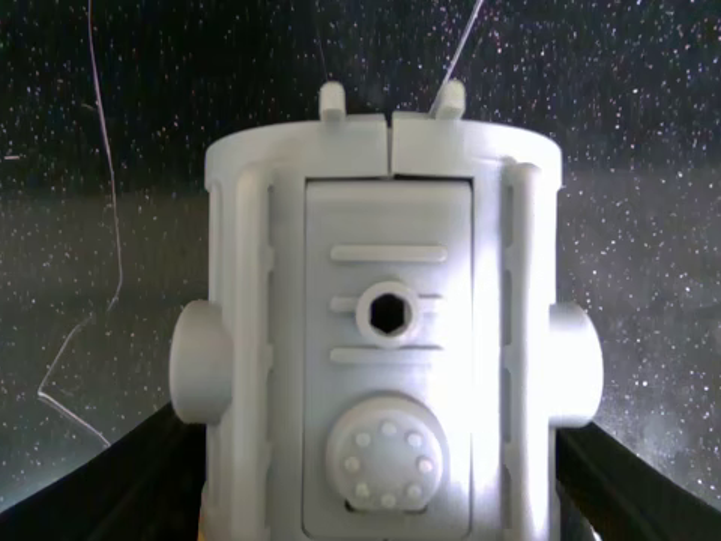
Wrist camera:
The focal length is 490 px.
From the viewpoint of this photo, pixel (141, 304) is 4.5 inches away.
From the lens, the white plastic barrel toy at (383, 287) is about 2.6 inches away.
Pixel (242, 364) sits 2.6 inches from the camera.
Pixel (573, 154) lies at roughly 4.8 inches from the camera.
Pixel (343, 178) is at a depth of 2.7 inches.
